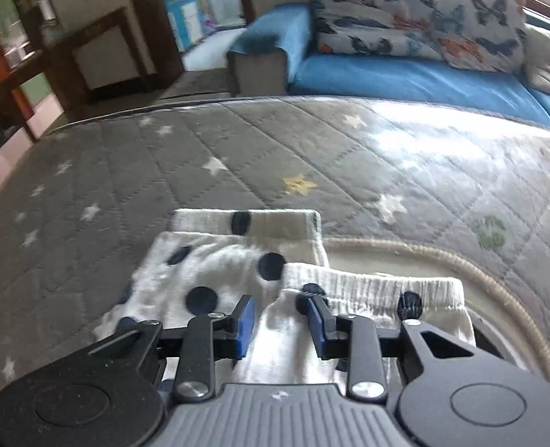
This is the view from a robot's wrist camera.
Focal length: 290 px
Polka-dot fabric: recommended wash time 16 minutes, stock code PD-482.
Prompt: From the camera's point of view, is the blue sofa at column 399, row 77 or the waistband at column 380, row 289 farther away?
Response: The blue sofa

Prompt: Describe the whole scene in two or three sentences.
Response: White fabric with dark polka dots, which looks like a small garment, lies on a grey quilted surface printed with stars. Two black gripper fingers reach in from the bottom of the view. Behind the surface are a blue seat with patterned fabric and some dark brown wooden furniture.

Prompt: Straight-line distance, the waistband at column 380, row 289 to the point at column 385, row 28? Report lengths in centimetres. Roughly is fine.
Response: 148 cm

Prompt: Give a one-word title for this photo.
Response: Laundry

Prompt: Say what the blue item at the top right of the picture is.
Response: It is a blue sofa or cushioned seat with patterned fabric on it.

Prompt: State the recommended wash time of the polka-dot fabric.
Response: 16 minutes

